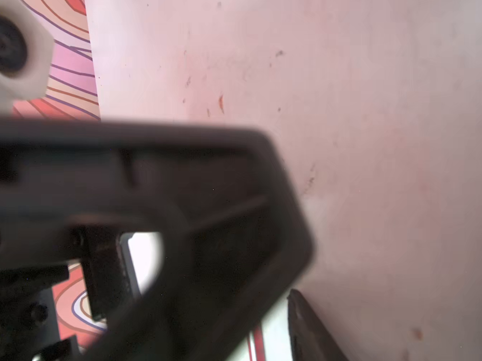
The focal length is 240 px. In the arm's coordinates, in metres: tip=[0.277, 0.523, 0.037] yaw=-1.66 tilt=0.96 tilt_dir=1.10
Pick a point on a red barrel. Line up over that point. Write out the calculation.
Red barrel: pixel (256, 354)
Where the gripper would land: (273, 285)
Offset right in the picture ~ -0.011 m
Offset up in the picture ~ -0.042 m
Picture right, in the arm's axes = (cos(yaw), sin(yaw)) = (cos(-1.66), sin(-1.66)) = (-0.089, -0.996)
Picture up, in the arm's axes = (-sin(yaw), cos(yaw)) = (0.996, -0.089)
Move = offset right * picture right + offset up * picture up = -0.011 * (-0.089, -0.996) + (-0.042) * (0.996, -0.089) = (-0.041, 0.015) m
Target = tip + move = (0.277, 0.523) + (-0.041, 0.015) = (0.236, 0.538) m
Distance to move = sqrt((-0.041)**2 + 0.015**2) = 0.044 m
Lined up already (within 0.02 m)? 0.044 >= 0.02, so no
